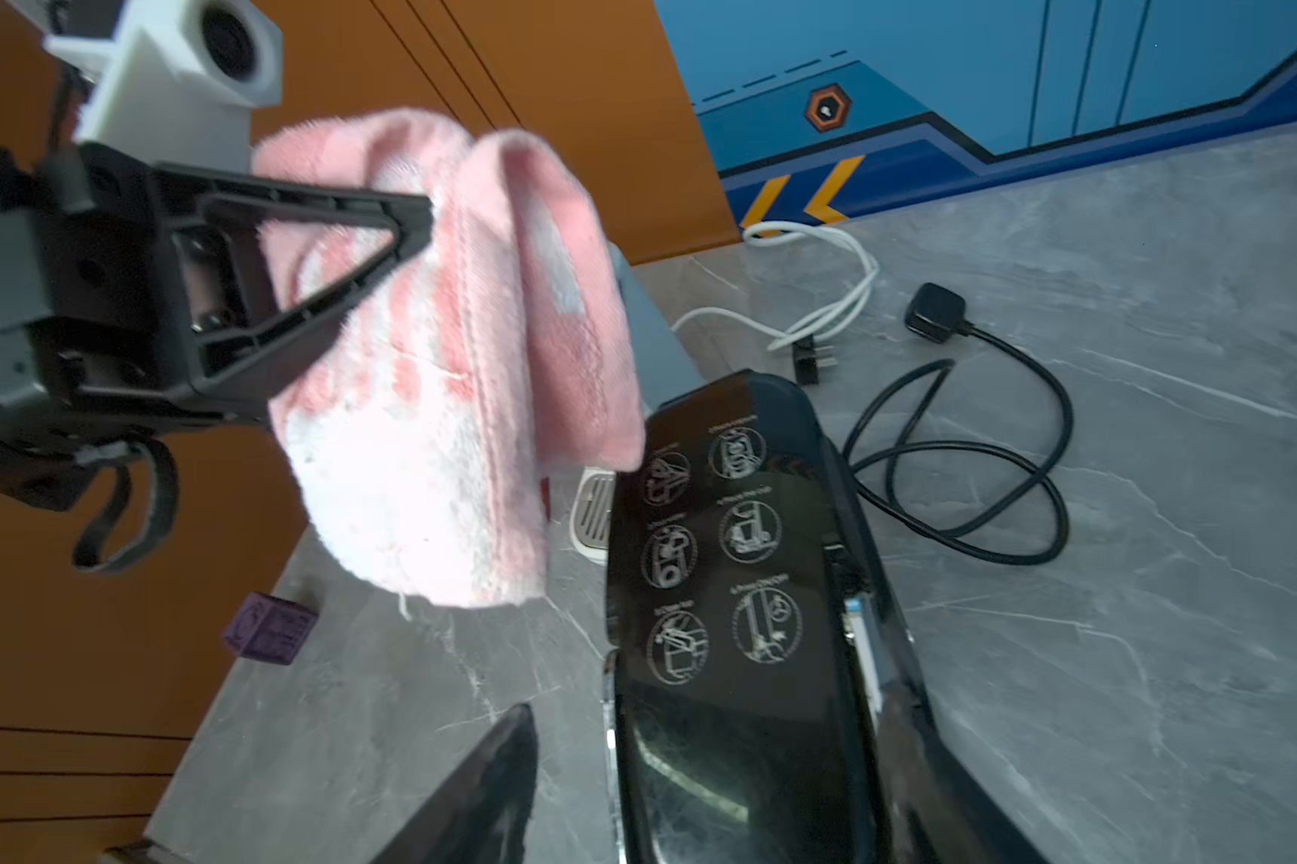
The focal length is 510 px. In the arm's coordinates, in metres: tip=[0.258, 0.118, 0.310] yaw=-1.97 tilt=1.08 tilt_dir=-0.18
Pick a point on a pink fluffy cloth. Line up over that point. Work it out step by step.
Pink fluffy cloth: at (475, 381)
Going straight down, the gripper lands at: (794, 752)
Gap right in the image: about -0.060 m
Gap up in the image: about 0.078 m
Image right, in the arm's axes = (cos(yaw), sin(yaw)) = (cos(-1.97), sin(-1.97)) = (-0.389, -0.921)
Image up, in the arm's axes = (-sin(yaw), cos(yaw)) = (0.921, -0.389)
Move = gap right * image right + gap up * image up = -0.060 * (-0.389, -0.921) + 0.078 * (0.921, -0.389) = (0.095, 0.025) m
Goal = tip + move = (0.258, 0.118) + (0.095, 0.025) = (0.353, 0.143) m
Length of the move = sqrt(0.095^2 + 0.025^2) = 0.098 m
Lined up before moving (within 0.02 m)? 0.098 >= 0.02, so no
